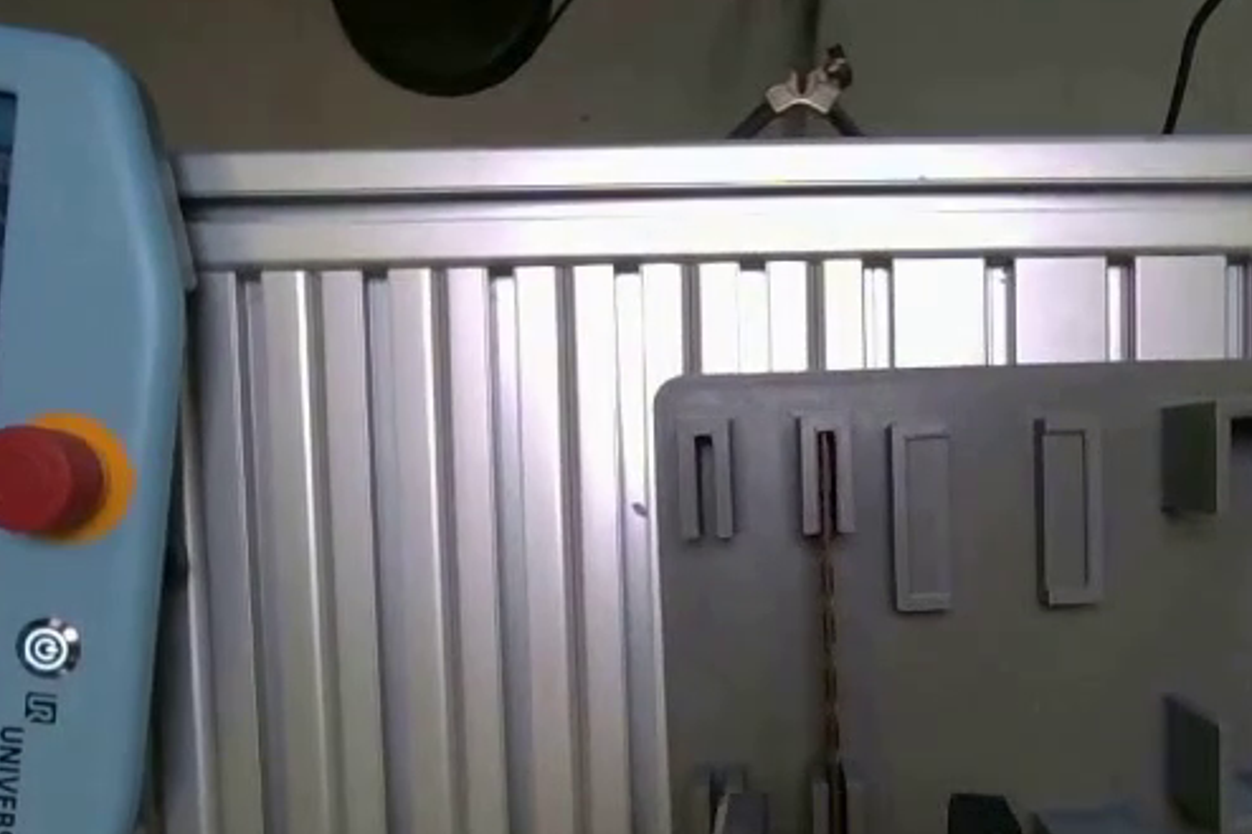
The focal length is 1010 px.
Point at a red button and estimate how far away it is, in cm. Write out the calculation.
Location: (34, 477)
Edges: (35, 427), (35, 533)
Span in the image = 533 - 427 = 106 px
Actual span: about 2.8 cm
Depth = focal length * actual span / span in the image = 1010 * 2.8 / 106 = 26.7 cm
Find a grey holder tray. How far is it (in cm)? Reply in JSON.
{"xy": [1070, 546], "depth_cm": 31.2}
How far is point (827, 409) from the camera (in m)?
0.312
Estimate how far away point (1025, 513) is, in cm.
31.7
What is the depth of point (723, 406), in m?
0.311
